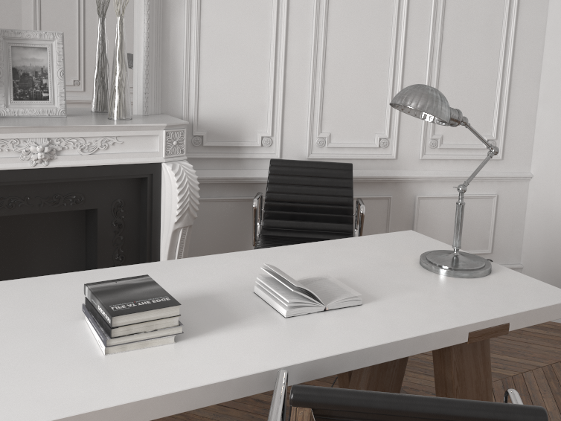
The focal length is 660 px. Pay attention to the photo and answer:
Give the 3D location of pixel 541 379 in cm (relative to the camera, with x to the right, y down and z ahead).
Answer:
(128, 83, 330)

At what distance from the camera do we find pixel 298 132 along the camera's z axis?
3.97 m

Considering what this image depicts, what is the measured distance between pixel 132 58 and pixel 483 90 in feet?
7.30

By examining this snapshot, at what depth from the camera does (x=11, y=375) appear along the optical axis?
63.5 inches

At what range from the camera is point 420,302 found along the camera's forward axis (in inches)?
85.9

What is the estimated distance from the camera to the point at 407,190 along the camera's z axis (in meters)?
4.24

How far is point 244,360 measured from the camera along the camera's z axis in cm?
174

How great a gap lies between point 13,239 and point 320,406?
266 centimetres

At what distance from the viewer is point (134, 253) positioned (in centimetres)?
355

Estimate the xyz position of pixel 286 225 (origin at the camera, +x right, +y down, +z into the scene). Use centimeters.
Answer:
(3, 8, 375)

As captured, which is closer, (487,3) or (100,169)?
(100,169)

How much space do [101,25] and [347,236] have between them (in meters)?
1.76

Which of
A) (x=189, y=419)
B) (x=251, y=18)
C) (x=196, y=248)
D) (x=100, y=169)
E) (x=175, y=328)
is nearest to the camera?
(x=175, y=328)

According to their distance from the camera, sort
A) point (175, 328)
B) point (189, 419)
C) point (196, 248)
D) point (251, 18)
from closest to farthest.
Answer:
point (175, 328) < point (189, 419) < point (251, 18) < point (196, 248)

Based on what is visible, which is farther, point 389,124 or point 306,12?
point 389,124

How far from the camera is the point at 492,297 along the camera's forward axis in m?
2.25

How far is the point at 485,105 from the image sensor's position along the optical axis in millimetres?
4222

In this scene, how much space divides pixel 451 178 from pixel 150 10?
2160 millimetres

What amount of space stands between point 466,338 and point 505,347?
1.76 metres

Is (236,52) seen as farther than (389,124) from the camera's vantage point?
No

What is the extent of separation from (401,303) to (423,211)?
7.27 feet

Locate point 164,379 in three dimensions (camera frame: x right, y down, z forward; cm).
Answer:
(-28, 40, 162)

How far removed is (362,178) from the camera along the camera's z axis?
162 inches
